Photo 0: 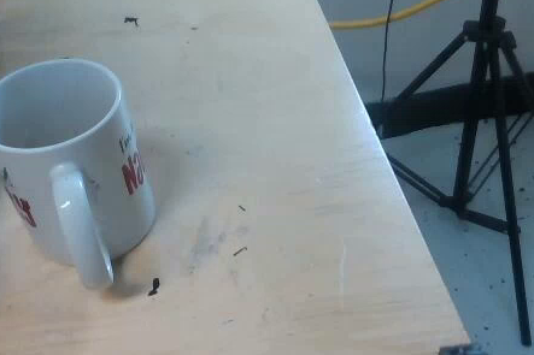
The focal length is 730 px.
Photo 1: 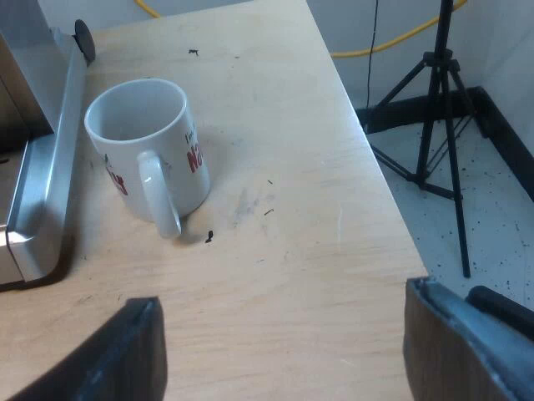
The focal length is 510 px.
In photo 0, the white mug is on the left.
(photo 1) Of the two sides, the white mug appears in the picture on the left.
